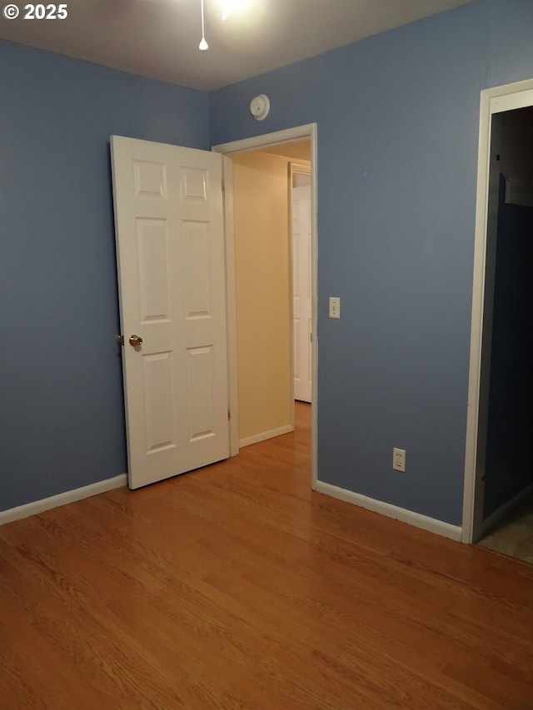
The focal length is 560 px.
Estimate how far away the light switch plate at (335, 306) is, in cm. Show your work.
Edge pixels: (334, 296), (334, 319)
True size ≈ 12.3 cm
Size in the image = 319 − 296 = 23 px
Depth = focal length × true size / size in the image = 560 × 12.3 / 23 = 299.5 cm
